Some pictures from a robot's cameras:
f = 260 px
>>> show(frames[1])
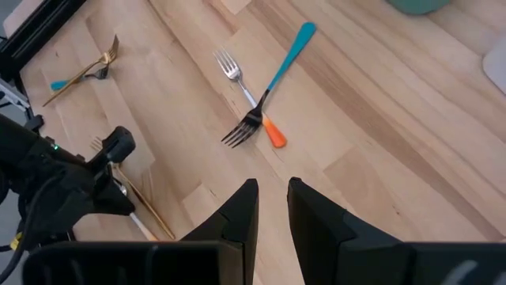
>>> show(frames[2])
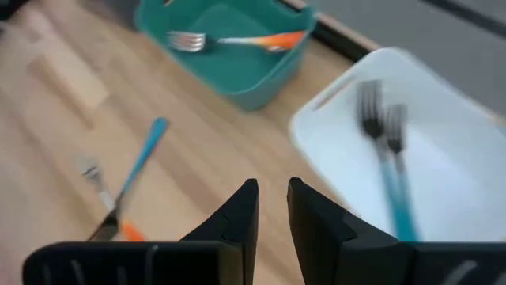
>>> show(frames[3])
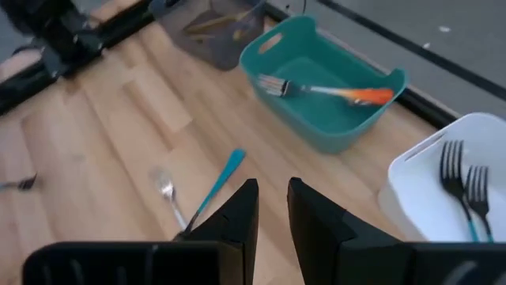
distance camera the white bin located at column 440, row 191 31.2 centimetres
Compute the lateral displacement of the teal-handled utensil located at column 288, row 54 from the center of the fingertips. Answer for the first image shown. right 4.1 centimetres
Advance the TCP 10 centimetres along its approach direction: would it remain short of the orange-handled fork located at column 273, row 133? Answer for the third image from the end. yes
